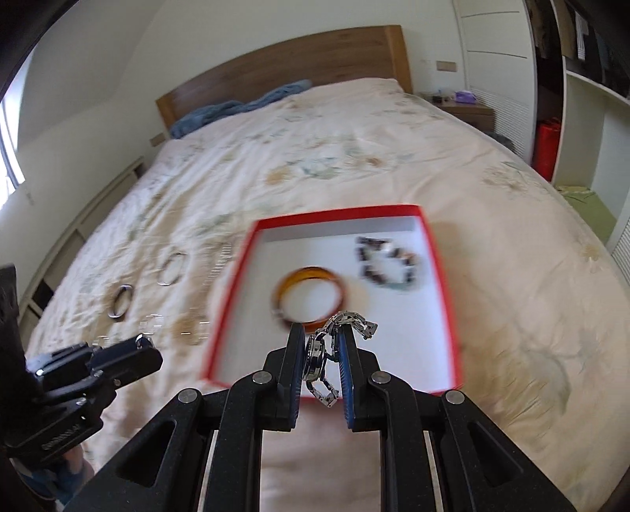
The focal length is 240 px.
Which is closest to the camera between the silver metal watch at <326, 354> and the wooden headboard at <284, 66>? Format: JSON
Answer:
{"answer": "silver metal watch"}
i need the depth for the spot at pixel <199, 114>
[m] Format: JSON
Answer:
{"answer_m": 1.131}
distance from camera to the spot at pixel <201, 385> in m? Format: JSON
Answer:
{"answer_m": 0.212}
Check which of the spot at pixel <447, 364> and the spot at pixel <258, 272> is farther from the camera. Format: JSON
Answer:
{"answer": "spot at pixel <258, 272>"}
Distance of the wooden headboard at <284, 66> relative to the silver metal watch at <326, 354> in m? Format: JSON
Answer:
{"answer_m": 1.761}
